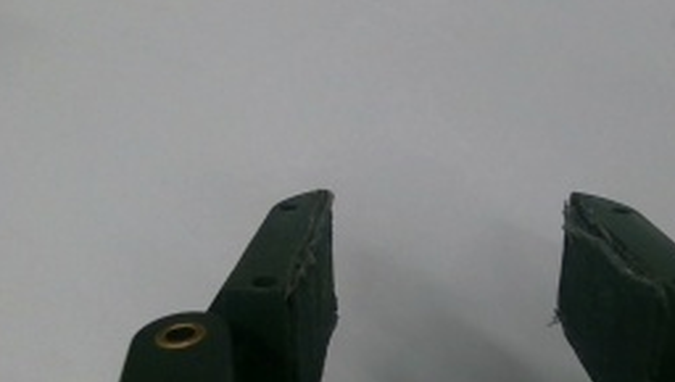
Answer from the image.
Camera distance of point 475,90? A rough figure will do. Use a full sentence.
By my estimate, point 475,90 is 0.17 m from the camera.
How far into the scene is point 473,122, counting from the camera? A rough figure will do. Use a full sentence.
The camera sees point 473,122 at a depth of 0.16 m.
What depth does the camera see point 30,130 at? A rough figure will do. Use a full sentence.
The z-distance from the camera to point 30,130 is 0.19 m.
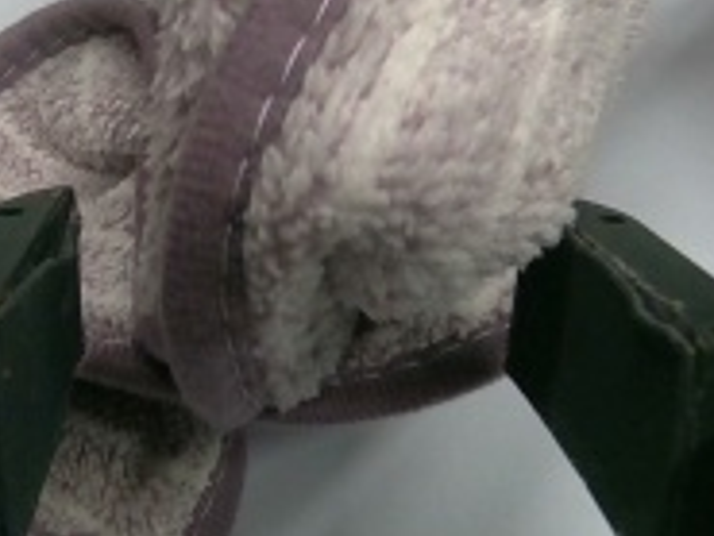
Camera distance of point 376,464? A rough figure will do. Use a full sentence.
By my estimate, point 376,464 is 0.14 m from the camera.
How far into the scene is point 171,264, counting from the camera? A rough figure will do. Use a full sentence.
The camera sees point 171,264 at a depth of 0.08 m.
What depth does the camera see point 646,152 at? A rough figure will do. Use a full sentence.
The z-distance from the camera to point 646,152 is 0.21 m.
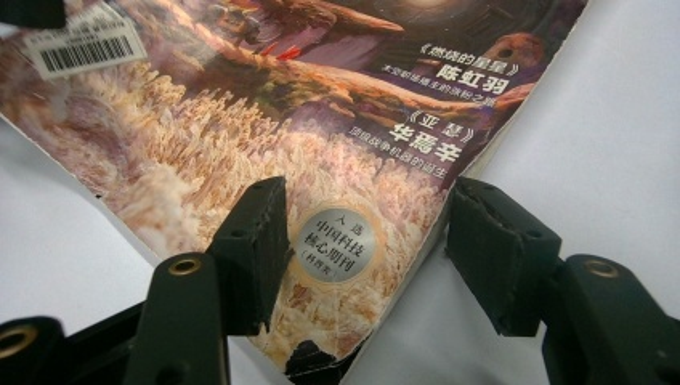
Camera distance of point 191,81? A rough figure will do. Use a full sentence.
By my estimate, point 191,81 is 0.15 m from the camera.
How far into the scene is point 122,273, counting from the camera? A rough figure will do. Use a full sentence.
The camera sees point 122,273 at a depth of 0.12 m.
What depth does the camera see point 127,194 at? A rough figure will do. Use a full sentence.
The z-distance from the camera to point 127,194 is 0.12 m.
